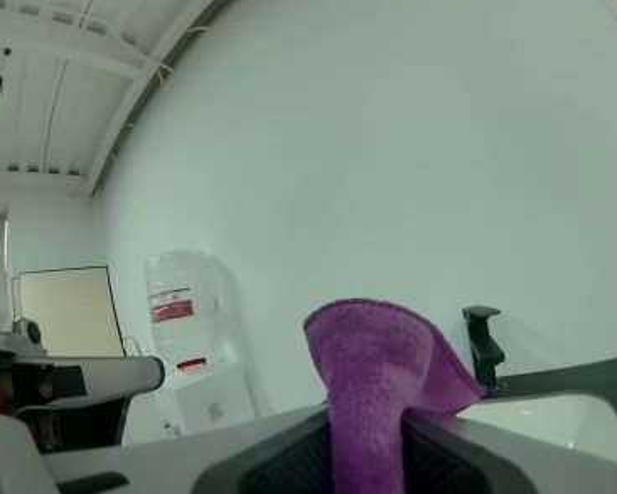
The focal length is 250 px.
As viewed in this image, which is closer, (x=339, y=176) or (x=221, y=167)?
(x=339, y=176)

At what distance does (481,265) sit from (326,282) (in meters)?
0.430

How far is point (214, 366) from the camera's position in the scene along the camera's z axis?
3.102ft

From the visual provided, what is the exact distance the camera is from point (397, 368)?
8.8 cm

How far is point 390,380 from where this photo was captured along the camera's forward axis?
8.5 centimetres

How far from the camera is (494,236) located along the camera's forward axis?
46.8 centimetres

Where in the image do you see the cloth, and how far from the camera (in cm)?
(371, 373), 8.7 cm

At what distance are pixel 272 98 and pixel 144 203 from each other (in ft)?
4.223

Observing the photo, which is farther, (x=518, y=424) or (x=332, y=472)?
(x=518, y=424)

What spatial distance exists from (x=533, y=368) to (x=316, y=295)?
623 mm

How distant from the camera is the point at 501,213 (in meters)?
0.460

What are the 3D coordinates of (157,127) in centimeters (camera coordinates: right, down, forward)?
(-106.3, -83.4, 165.8)

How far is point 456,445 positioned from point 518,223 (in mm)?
573

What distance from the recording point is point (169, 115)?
1.541 metres

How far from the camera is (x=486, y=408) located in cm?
39.3

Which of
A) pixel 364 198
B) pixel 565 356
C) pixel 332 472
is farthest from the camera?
pixel 364 198

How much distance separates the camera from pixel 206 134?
47.40 inches

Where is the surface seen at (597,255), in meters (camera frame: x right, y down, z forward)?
(0.591, -0.005, 0.320)
